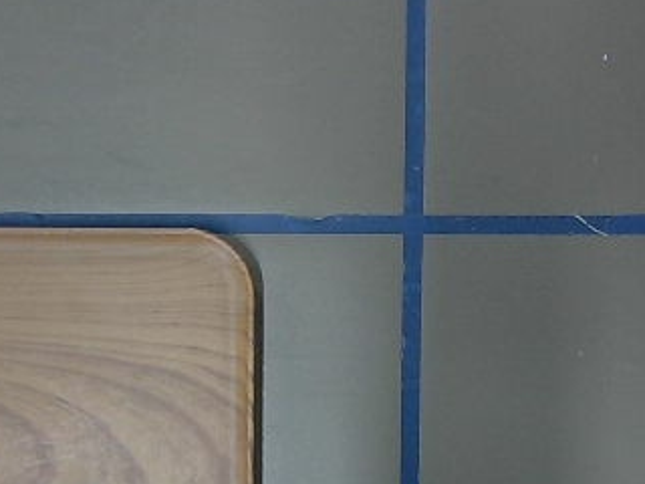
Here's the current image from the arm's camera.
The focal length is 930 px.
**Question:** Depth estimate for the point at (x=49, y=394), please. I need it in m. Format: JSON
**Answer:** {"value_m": 0.482}

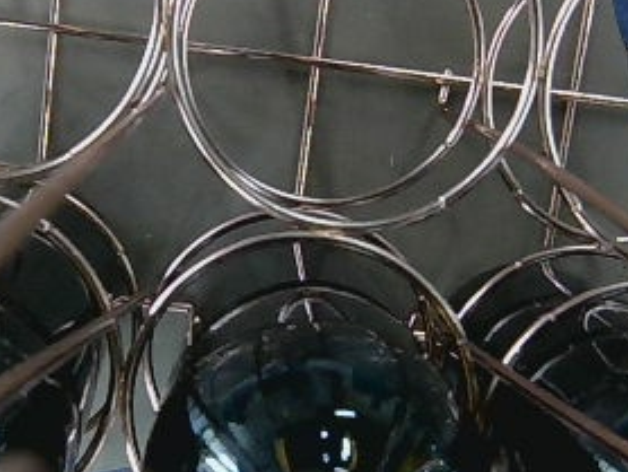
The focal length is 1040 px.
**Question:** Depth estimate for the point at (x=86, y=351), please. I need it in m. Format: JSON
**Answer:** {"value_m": 0.241}

